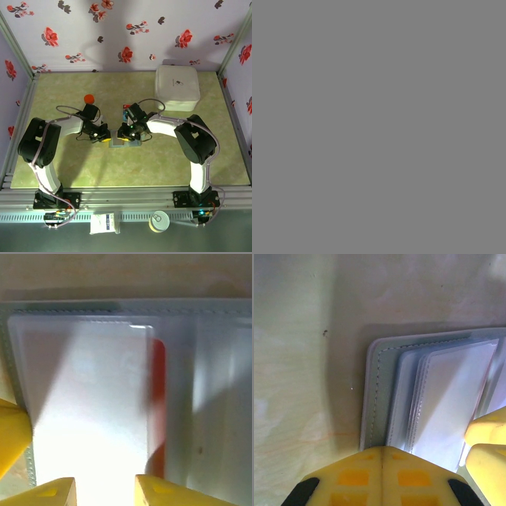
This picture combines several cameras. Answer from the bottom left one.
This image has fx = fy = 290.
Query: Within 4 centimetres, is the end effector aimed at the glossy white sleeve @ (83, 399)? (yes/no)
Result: Yes
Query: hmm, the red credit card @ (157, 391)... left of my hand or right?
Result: Right
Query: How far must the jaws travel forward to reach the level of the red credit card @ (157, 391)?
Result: 0.9 centimetres
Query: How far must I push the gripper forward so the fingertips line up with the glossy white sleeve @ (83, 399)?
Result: 2.3 centimetres
